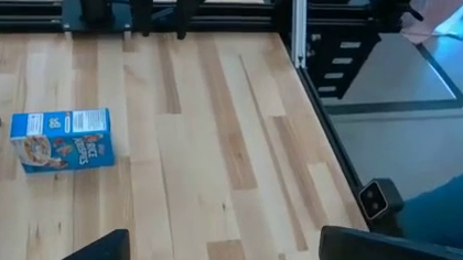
Any idea how wide the blue cereal box located at (62, 140) is?
around 8.1 centimetres
longest dimension the blue cereal box located at (62, 140)
around 11.9 centimetres
